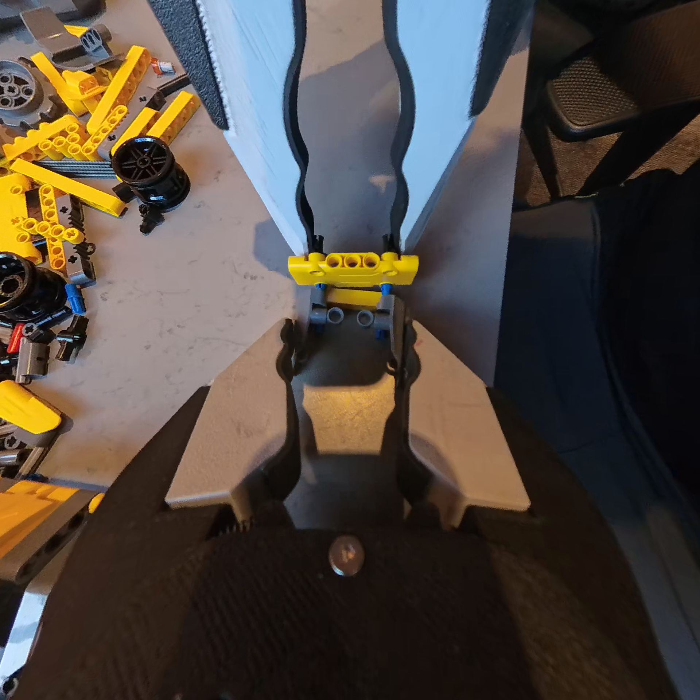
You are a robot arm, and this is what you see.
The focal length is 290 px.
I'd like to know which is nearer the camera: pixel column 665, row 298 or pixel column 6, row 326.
pixel column 6, row 326

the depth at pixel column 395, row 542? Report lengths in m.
0.052

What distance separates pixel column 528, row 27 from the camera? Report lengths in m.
0.204

